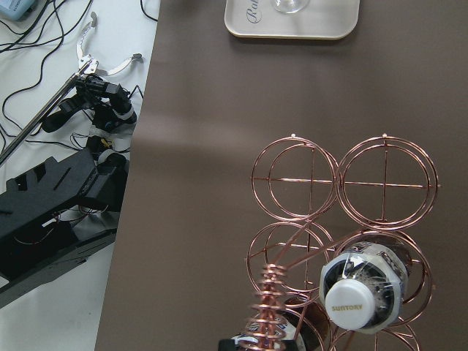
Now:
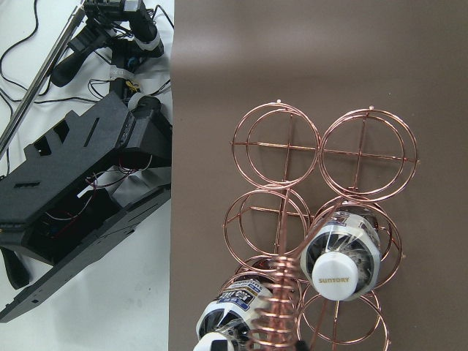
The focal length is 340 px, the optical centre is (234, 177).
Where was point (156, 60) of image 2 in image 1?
[129, 125]
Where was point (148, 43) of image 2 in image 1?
[122, 114]
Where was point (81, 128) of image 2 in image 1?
[55, 173]
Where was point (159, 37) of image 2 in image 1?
[132, 110]
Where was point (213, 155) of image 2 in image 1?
[152, 212]
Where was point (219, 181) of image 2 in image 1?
[154, 234]
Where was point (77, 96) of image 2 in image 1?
[61, 142]
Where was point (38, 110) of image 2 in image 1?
[27, 147]
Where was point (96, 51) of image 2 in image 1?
[83, 110]
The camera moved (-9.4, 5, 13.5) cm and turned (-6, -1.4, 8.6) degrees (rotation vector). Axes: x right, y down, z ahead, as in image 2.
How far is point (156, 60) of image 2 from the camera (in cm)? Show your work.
Same point in image 1: (129, 125)
Lens distortion: small
Corrected for the turn = (129, 125) rotated by (6, 1.4, -8.6) degrees = (127, 105)
Disparity in y = 105 - 60 = 45 px
Pixels from centre = 105 - 177 = -72 px
Depth = (focal length * move down - pixels from centre * move ahead) / disparity = (340 * 5 - (-72) * 13.5) / 45 = (1700 - (-972)) / 45 = 2672 / 45 = 59.4 cm
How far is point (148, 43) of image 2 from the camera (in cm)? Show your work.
Same point in image 1: (122, 114)
Lens distortion: small
Corrected for the turn = (122, 114) rotated by (6, 1.4, -8.6) degrees = (118, 94)
Disparity in y = 94 - 43 = 51 px
Pixels from centre = 94 - 177 = -83 px
Depth = (focal length * move down - pixels from centre * move ahead) / disparity = (340 * 5 - (-83) * 13.5) / 51 = (1700 - (-1120.5)) / 51 = 2820.5 / 51 = 55.3 cm
